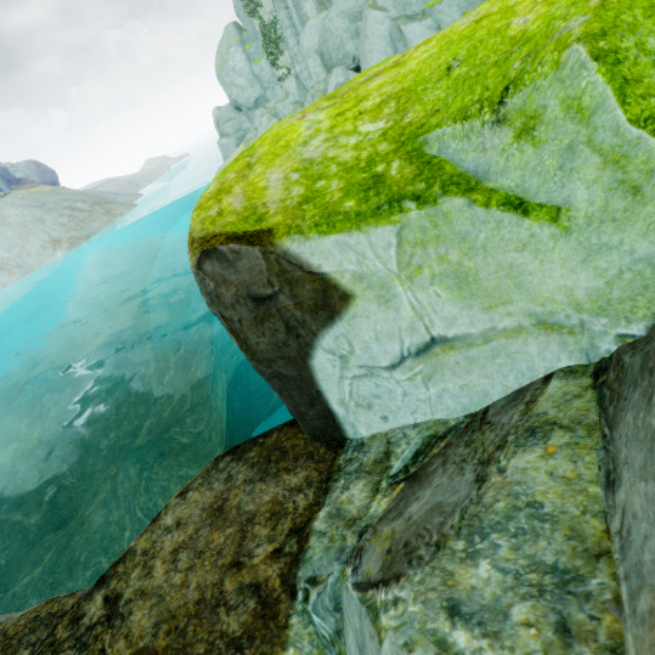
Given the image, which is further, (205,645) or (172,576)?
(172,576)

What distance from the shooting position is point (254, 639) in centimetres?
184

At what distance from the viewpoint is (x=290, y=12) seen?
3033 cm

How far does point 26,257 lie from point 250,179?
1587 inches

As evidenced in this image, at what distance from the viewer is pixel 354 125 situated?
2.51 m

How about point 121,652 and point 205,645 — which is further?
point 121,652

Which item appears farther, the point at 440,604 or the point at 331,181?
the point at 331,181

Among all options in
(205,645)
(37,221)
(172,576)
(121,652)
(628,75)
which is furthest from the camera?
(37,221)

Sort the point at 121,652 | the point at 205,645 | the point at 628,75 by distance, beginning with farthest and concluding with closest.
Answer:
1. the point at 121,652
2. the point at 205,645
3. the point at 628,75

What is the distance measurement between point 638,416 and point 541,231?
0.76 m

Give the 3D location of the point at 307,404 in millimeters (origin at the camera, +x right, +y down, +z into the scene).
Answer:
(-120, 431, 2545)

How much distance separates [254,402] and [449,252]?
35.1ft

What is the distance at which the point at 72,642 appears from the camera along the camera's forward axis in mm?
2352

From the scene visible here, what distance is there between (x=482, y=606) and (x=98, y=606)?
7.54ft

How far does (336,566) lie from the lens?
72.5 inches

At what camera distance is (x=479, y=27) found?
7.91 ft

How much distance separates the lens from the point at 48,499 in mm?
20017

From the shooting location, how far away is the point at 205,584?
2.22 m

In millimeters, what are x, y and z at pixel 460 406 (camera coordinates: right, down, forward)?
(604, 363, 2160)

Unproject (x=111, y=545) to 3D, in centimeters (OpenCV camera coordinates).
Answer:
(-678, 679, 1371)

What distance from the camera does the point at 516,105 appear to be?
6.14ft

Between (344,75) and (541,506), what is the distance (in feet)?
81.5

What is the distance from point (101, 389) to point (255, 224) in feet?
80.0
